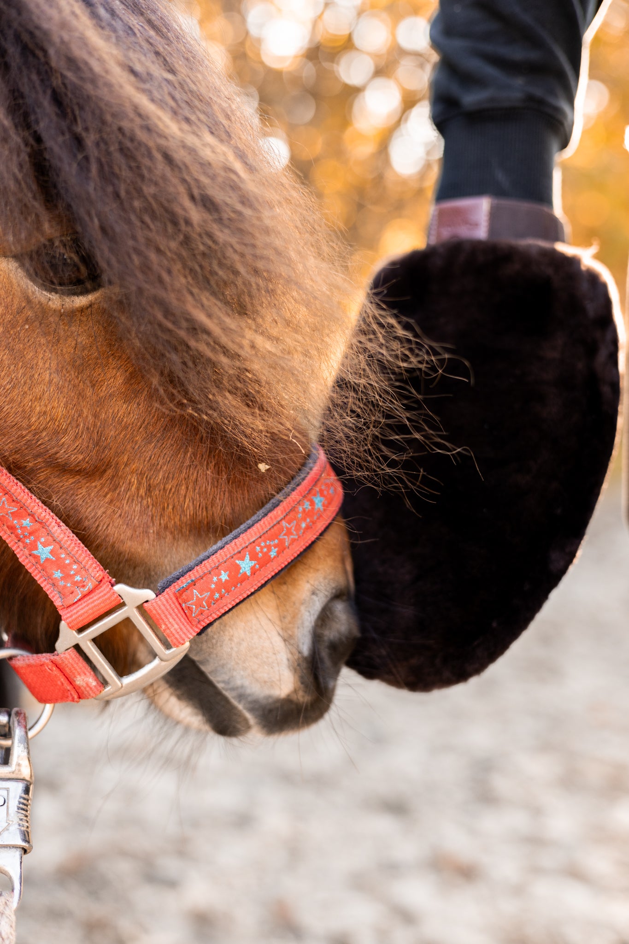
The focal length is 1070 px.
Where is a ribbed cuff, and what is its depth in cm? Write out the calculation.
Pixel: (499, 156)
Endpoints: (443, 160), (560, 148)
Apparent span = sqrt((560 - 443)^2 + (160 - 148)^2) = 118 px
Actual span ≈ 6.4 cm
Depth = focal length * actual span / apparent span = 1070 * 6.4 / 118 = 58.0 cm
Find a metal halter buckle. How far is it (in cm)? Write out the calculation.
Pixel: (107, 624)
Endpoints: (61, 620), (172, 666)
Apparent span = sqrt((172 - 61)^2 + (666 - 620)^2) = 120 px
Actual span ≈ 5.5 cm
Depth = focal length * actual span / apparent span = 1070 * 5.5 / 120 = 49.0 cm
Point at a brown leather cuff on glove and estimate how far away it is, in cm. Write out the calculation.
Pixel: (493, 220)
Endpoints: (431, 218), (562, 223)
Apparent span = sqrt((562 - 431)^2 + (223 - 218)^2) = 131 px
Actual span ≈ 7.1 cm
Depth = focal length * actual span / apparent span = 1070 * 7.1 / 131 = 58.0 cm
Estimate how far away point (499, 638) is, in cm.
55.5
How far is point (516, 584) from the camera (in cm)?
54.9
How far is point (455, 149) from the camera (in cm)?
59.2
